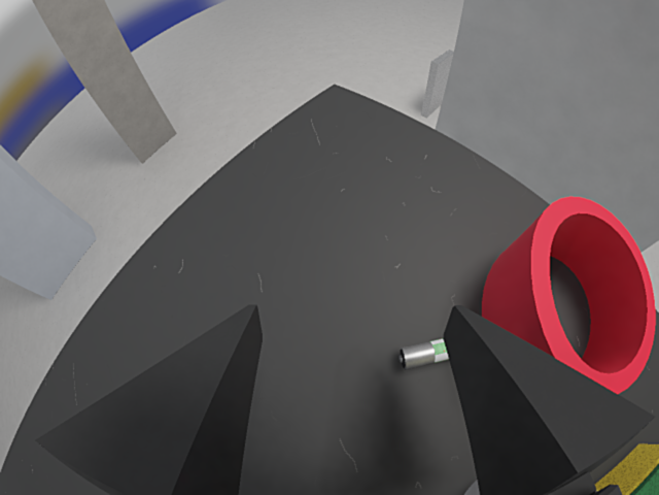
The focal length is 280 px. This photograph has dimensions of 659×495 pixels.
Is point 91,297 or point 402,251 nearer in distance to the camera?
point 402,251

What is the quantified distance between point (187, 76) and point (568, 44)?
232.2cm

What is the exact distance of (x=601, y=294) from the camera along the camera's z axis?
0.361 feet

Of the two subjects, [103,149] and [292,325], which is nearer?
[292,325]

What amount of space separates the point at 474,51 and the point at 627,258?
0.462 metres

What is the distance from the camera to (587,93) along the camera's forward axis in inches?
10.35

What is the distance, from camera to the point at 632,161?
0.852 ft

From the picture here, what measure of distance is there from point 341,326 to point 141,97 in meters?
1.558

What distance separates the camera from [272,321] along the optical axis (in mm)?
136

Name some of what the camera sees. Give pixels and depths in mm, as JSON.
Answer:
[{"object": "battery", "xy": [422, 354], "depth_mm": 114}]

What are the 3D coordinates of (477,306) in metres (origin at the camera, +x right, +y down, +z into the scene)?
(0.077, 0.031, 0.131)

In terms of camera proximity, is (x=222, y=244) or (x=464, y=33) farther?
(x=464, y=33)

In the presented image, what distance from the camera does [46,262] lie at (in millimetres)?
888

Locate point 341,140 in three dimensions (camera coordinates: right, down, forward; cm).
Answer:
(0.8, -7.4, 18.5)

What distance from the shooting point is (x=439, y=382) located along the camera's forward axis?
117 mm

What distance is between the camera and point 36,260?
828mm

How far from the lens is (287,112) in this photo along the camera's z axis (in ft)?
4.435

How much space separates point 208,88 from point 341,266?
1.982m
